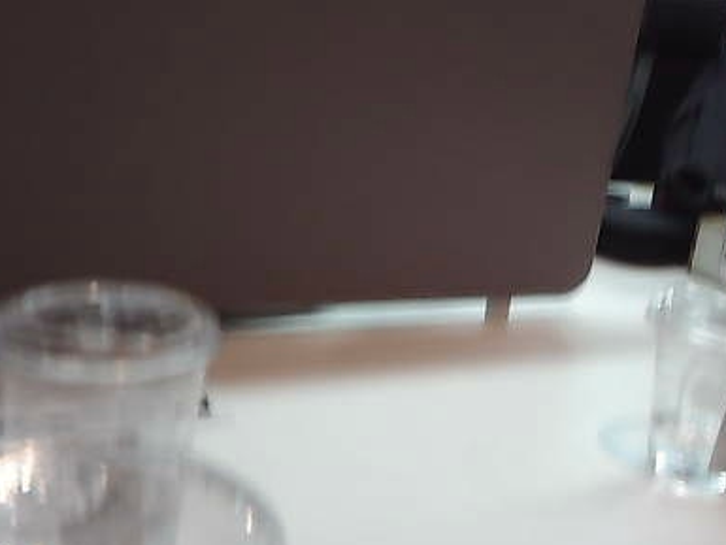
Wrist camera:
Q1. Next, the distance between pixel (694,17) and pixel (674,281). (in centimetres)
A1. Just about 113.8 cm.

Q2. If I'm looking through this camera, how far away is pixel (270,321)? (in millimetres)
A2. Depth: 801 mm.

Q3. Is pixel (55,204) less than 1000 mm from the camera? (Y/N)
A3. Y.

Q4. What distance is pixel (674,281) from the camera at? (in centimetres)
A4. That's 108.9 cm.

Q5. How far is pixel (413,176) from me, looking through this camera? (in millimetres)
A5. The camera is 751 mm from pixel (413,176).

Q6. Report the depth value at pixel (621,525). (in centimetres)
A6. 50.5 cm.

